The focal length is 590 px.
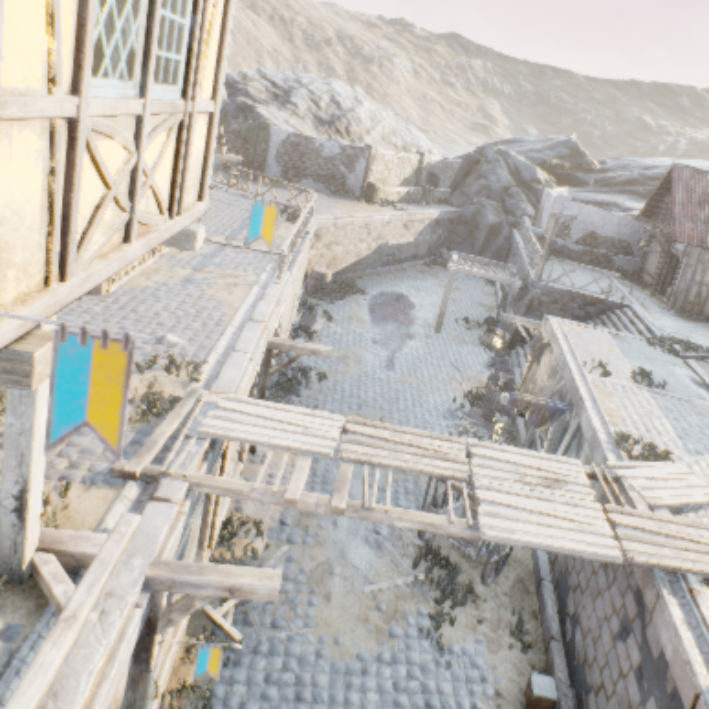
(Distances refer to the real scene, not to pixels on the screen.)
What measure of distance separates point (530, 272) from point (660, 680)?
1913 cm

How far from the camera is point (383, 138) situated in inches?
1704

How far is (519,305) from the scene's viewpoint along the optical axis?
25639mm

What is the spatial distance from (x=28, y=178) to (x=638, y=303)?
80.7 ft

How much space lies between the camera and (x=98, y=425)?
252 centimetres

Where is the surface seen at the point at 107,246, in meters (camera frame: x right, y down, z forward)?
(-1.48, -0.70, 3.84)

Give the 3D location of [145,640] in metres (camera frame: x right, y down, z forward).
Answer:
(-2.16, 3.01, 7.39)

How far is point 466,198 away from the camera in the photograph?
125 feet

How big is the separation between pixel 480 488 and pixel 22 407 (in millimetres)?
5982

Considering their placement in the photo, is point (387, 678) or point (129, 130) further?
point (387, 678)

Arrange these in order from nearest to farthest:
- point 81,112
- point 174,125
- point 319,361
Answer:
point 81,112 < point 174,125 < point 319,361

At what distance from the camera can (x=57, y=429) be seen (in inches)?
99.3

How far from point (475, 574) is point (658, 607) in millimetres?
5120

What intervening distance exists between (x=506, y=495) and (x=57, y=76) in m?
8.05

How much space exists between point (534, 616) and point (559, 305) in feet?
47.4

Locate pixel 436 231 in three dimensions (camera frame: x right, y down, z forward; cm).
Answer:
(535, -790, 3611)

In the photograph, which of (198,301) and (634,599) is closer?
(634,599)

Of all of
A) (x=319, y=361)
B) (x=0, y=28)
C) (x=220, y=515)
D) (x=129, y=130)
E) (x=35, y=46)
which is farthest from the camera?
(x=319, y=361)

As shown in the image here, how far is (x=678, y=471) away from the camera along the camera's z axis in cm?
1079

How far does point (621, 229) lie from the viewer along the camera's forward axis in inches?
1103

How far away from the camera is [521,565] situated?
13085mm

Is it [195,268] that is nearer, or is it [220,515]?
[220,515]

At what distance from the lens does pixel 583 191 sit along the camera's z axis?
4003cm
